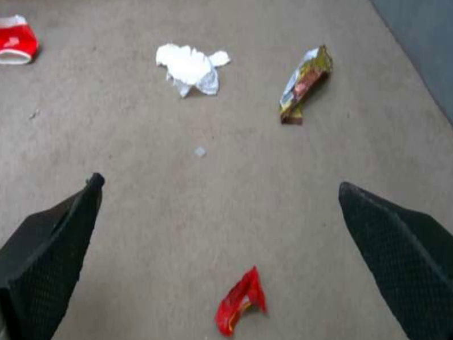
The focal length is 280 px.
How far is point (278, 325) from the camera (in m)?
0.325
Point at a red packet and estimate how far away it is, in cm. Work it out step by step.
Pixel: (241, 300)
Edges: (214, 320), (261, 288)
Size in the image = √((261 - 214)² + (320 - 288)²) = 57 px
Actual size ≈ 6.3 cm
Depth = focal length × actual size / size in the image = 280 × 6.3 / 57 = 30.9 cm
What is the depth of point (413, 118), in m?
0.499
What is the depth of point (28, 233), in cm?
9.0
